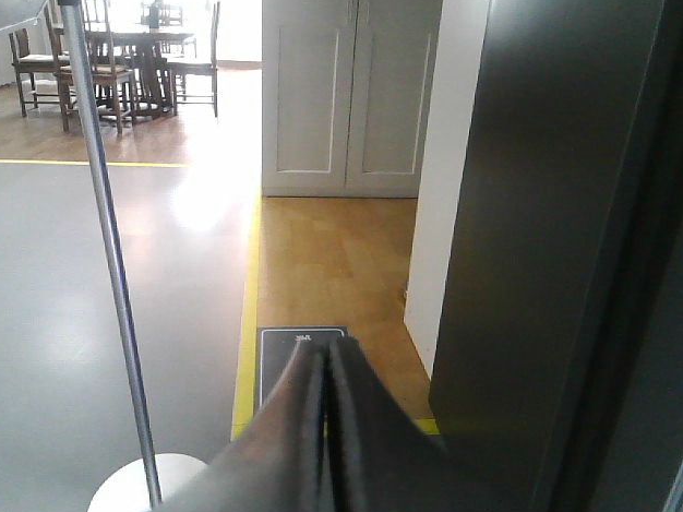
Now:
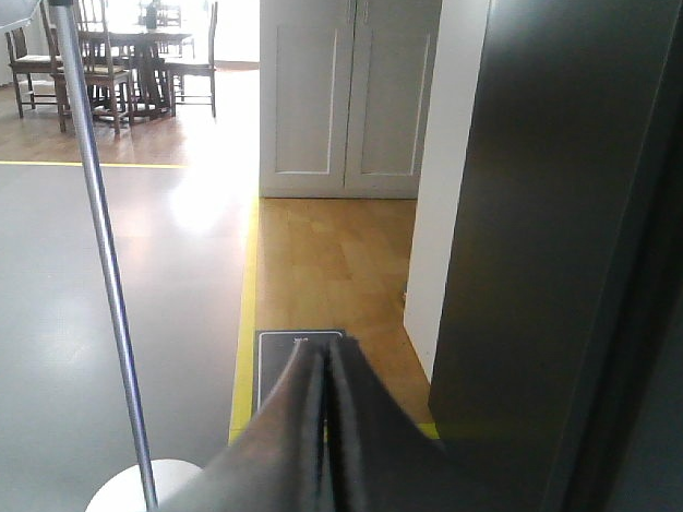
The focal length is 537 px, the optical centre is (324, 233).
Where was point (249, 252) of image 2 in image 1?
[251, 251]
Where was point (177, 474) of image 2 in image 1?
[181, 468]
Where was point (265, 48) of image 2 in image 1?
[267, 48]
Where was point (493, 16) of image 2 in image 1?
[493, 16]
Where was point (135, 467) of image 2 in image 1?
[140, 461]
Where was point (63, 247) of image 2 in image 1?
[67, 245]
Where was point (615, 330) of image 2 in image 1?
[604, 318]
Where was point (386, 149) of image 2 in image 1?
[387, 148]
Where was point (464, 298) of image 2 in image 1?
[463, 295]
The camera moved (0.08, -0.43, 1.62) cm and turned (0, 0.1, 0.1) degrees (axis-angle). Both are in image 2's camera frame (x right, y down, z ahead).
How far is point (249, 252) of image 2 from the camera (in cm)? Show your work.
Match in image 1: (251, 251)
Lens distortion: small
Corrected for the turn = (251, 251) rotated by (0, -0.1, -0.1) degrees = (250, 251)
Parallax in x = 250 − 249 = 1 px, too small to triangulate
Depth by eye ≈ 245.1 cm
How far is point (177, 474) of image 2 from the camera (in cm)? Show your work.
Match in image 1: (181, 468)
Lens distortion: small
Corrected for the turn = (181, 468) rotated by (0, -0.1, -0.1) degrees = (180, 468)
Parallax in y = 468 − 474 = -6 px, too small to triangulate
Depth by eye ≈ 123.6 cm
